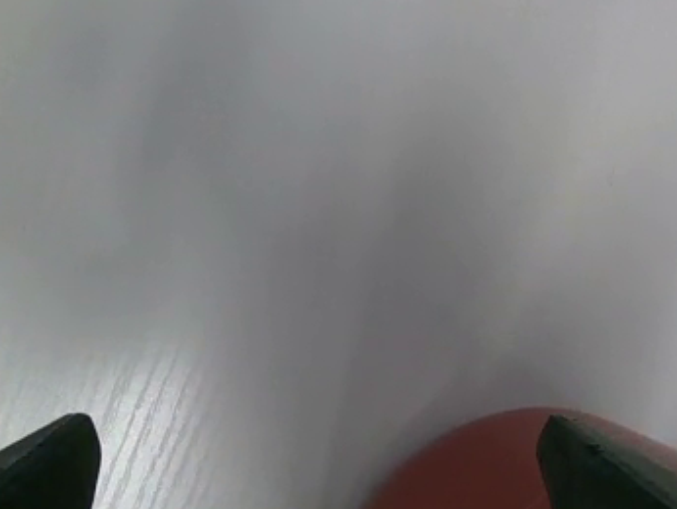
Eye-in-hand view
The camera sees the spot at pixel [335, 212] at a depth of 9 in.
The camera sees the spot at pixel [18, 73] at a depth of 8 in.
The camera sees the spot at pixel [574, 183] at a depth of 10 in.
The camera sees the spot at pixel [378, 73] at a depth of 9 in.
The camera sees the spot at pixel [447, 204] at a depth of 10 in.
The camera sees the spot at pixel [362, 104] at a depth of 9 in.
